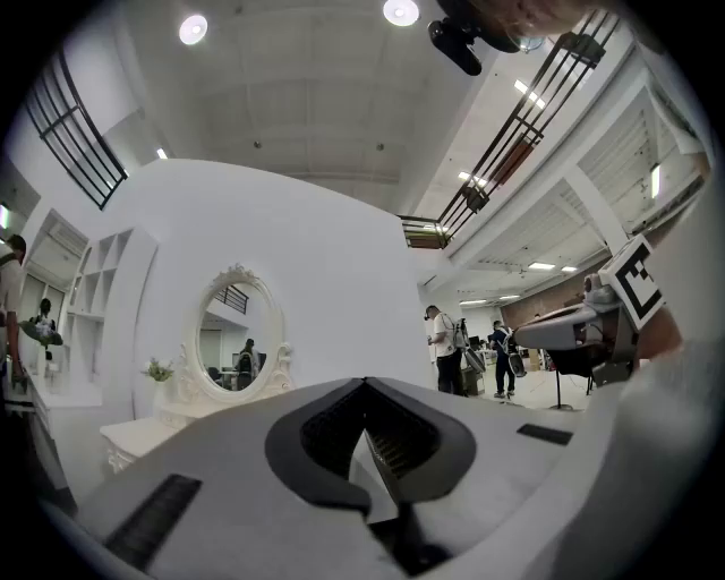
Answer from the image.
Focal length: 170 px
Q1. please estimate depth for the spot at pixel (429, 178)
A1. 4.07 meters

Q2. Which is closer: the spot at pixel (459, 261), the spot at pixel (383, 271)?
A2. the spot at pixel (383, 271)

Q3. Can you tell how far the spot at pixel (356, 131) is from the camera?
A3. 3.17 meters

